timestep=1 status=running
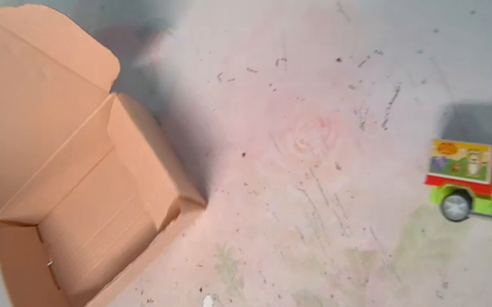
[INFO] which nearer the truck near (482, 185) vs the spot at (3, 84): the truck near (482, 185)
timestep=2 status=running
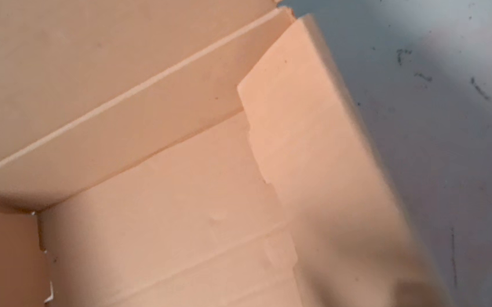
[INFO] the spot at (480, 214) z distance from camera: 0.129 m
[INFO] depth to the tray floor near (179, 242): 0.171 m
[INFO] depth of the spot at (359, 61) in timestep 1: 0.247 m
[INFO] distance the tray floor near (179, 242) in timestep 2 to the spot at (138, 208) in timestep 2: 0.025 m
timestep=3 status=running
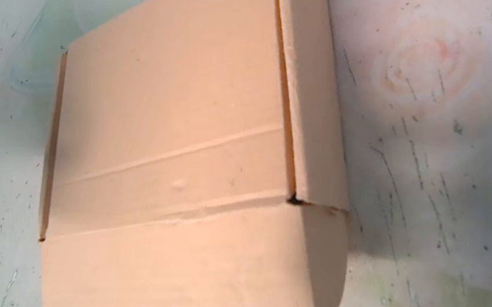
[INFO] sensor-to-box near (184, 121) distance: 0.161 m
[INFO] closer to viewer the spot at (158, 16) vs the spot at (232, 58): the spot at (232, 58)
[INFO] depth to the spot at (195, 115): 0.158 m
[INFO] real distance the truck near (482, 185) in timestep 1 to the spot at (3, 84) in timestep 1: 0.302 m
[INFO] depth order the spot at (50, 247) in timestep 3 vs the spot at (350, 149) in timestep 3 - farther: the spot at (50, 247) in timestep 3
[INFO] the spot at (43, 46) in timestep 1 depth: 0.274 m
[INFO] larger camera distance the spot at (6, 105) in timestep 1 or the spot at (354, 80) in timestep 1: the spot at (6, 105) in timestep 1
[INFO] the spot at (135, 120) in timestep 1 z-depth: 0.305 m
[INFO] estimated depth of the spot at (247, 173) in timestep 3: 0.138 m
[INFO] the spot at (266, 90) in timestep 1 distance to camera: 0.287 m
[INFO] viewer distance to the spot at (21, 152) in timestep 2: 0.151 m
